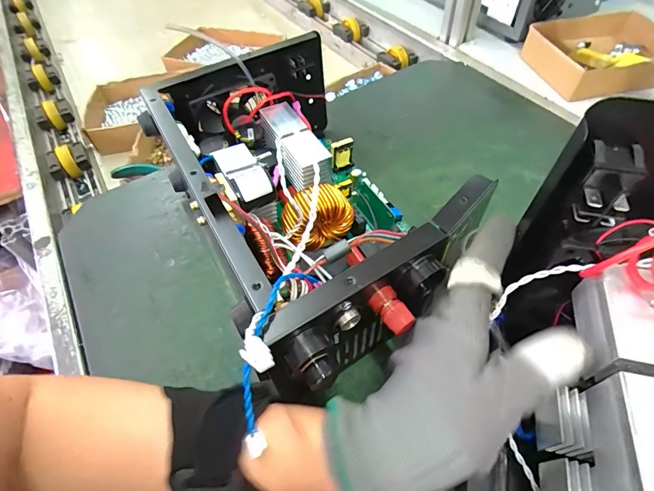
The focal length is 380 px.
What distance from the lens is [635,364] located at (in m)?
0.167

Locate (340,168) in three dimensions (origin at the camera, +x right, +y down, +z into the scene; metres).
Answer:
(0.015, -0.088, 0.440)

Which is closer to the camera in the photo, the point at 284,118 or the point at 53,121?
the point at 284,118

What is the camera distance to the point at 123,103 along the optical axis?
705 mm

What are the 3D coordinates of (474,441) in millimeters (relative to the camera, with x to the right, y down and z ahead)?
(63, 84, 164)

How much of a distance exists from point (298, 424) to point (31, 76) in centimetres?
86.9

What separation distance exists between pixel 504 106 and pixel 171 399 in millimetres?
538

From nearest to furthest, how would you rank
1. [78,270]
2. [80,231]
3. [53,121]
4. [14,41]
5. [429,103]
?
[78,270] → [80,231] → [429,103] → [53,121] → [14,41]

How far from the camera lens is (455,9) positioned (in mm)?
574

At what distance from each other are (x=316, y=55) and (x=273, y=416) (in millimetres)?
374

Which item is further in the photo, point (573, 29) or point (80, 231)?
point (573, 29)

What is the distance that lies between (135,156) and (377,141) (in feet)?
1.237

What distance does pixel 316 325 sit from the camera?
0.211m

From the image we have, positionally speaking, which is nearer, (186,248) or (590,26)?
(186,248)

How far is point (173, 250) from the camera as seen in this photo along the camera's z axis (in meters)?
0.400

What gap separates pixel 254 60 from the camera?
1.255ft

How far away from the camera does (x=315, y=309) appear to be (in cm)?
20.8

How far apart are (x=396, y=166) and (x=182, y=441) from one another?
0.363 metres

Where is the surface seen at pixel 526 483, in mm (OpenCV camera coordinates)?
(121, 145, 232)

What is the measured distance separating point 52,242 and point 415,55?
60.4 centimetres

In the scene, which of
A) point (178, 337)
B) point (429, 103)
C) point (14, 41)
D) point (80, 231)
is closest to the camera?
point (178, 337)

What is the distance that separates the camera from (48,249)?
417mm

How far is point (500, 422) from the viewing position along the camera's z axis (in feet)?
0.544
